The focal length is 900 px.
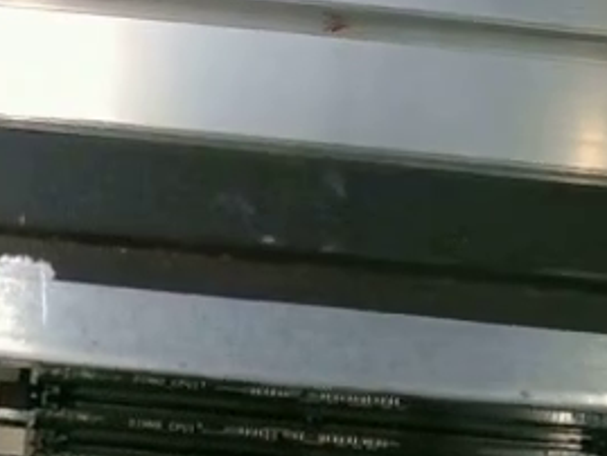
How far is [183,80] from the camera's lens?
0.822ft

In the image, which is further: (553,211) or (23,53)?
(23,53)

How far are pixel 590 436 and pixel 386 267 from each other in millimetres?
166

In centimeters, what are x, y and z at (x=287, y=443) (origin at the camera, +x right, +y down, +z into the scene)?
(-0.4, 5.3, 21.6)

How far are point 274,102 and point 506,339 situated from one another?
0.185 meters

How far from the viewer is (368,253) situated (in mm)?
72

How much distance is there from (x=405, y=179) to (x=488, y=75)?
193 millimetres

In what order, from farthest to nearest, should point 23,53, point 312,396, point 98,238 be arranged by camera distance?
point 23,53 > point 312,396 > point 98,238

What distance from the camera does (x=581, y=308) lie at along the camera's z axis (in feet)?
0.244

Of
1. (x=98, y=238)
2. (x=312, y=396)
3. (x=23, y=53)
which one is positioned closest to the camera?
(x=98, y=238)

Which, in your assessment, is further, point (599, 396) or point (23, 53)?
point (23, 53)

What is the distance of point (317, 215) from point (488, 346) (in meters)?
0.018

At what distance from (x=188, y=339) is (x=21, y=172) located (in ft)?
0.062

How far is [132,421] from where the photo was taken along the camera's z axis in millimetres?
213

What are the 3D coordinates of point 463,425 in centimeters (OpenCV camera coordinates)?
(3.9, 4.8, 21.8)

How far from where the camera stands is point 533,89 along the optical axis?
0.846 ft

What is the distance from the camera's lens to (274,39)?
0.834 ft

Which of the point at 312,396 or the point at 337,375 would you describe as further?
the point at 312,396

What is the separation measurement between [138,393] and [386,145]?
0.098 metres

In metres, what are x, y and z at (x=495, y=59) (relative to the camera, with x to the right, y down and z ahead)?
(0.054, -0.047, 0.258)

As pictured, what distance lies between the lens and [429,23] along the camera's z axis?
10.17 inches

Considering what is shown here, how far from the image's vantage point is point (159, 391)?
21.4 cm

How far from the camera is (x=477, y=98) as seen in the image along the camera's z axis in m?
0.257
